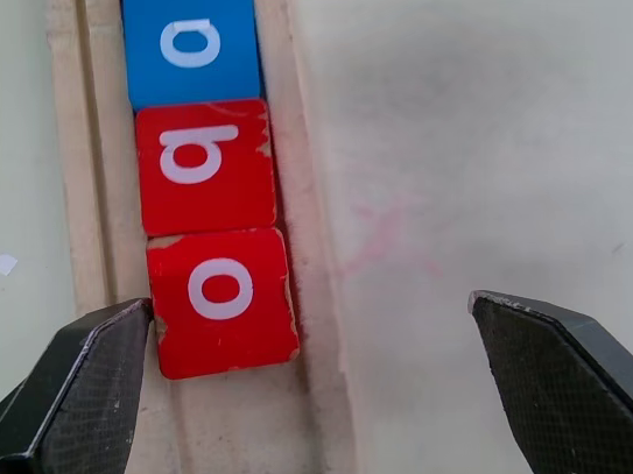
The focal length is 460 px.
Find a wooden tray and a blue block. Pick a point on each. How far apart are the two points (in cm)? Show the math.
Wooden tray: at (240, 451), depth ≈ 10.2 cm
Blue block: at (190, 46), depth ≈ 10.5 cm
Offset in the image plane ≈ 9.3 cm
Depth offset = 10.5 − 10.2 = 0.3 cm
Distance = √(offset in the image plane² + depth offset²) = √(9.3² + 0.3²) = 9.3 cm
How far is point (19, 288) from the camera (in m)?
0.11
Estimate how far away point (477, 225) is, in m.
0.11
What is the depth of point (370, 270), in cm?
11.0
